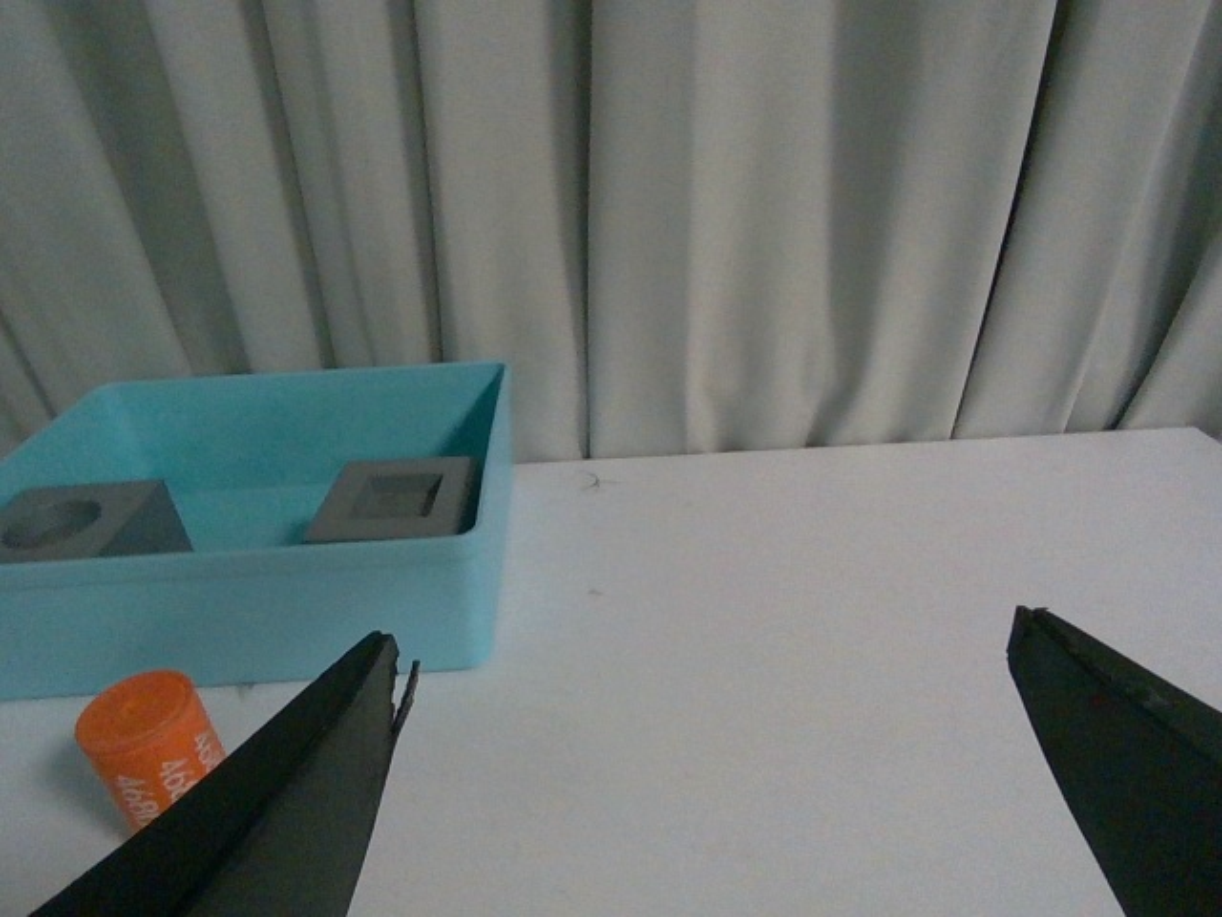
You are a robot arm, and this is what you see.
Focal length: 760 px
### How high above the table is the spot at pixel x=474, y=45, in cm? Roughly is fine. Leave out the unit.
32

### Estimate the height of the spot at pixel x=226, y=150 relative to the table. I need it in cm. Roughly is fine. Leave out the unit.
27

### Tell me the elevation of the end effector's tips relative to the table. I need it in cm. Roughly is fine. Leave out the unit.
27

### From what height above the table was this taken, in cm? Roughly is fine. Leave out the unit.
34

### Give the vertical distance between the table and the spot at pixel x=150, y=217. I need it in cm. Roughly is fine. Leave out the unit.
22

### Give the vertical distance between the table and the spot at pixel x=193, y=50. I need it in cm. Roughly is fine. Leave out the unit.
32

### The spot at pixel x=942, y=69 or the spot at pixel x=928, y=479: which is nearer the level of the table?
spot at pixel x=928, y=479

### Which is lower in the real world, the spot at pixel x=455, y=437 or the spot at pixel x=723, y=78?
spot at pixel x=455, y=437

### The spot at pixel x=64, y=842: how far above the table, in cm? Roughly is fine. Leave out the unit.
0

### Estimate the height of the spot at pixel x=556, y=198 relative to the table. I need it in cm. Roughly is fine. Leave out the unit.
22

